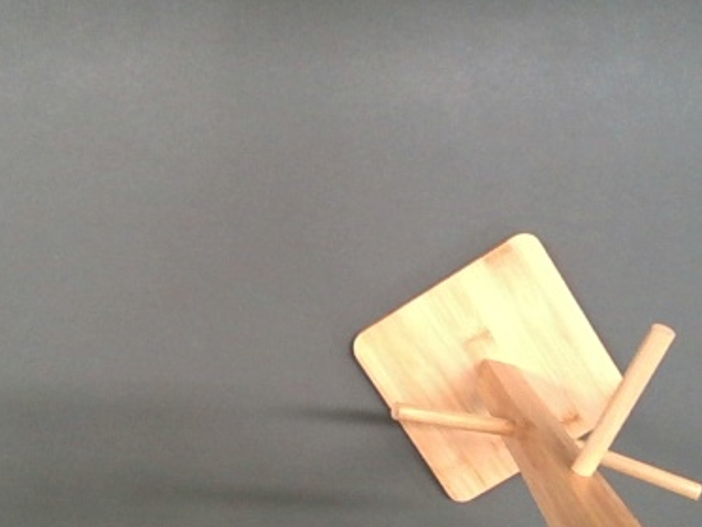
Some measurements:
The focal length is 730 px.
Find the depth of pixel (x=367, y=106). (in centimetres)

55.5

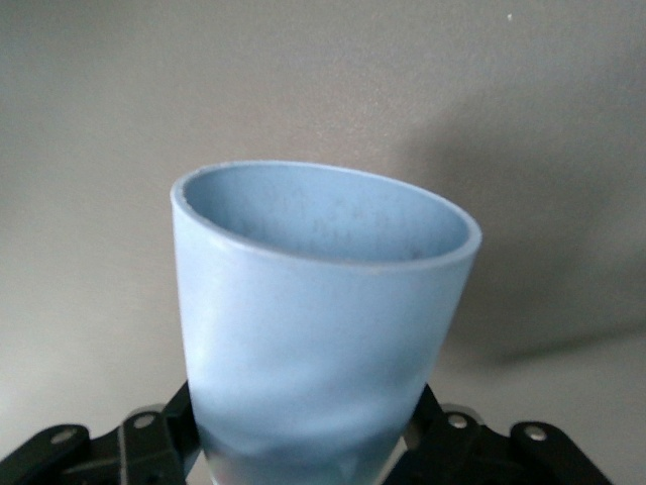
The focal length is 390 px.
Find the depth of pixel (x=381, y=134). (in centimetres)

18.1

